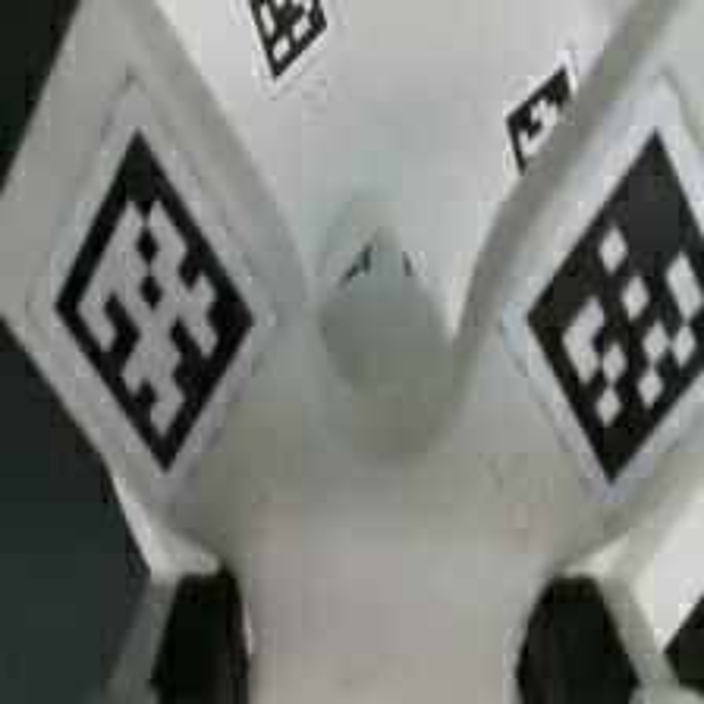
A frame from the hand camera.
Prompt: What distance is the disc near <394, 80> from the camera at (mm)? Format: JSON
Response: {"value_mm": 159}

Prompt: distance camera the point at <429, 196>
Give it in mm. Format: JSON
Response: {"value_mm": 167}

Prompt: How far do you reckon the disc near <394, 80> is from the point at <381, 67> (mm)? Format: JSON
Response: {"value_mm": 5}

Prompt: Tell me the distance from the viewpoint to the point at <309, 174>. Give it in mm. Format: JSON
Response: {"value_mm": 166}

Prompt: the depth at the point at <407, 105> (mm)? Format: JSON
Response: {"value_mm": 161}

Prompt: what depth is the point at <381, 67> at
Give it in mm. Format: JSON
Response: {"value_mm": 158}

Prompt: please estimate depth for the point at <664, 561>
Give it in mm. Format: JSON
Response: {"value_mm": 173}

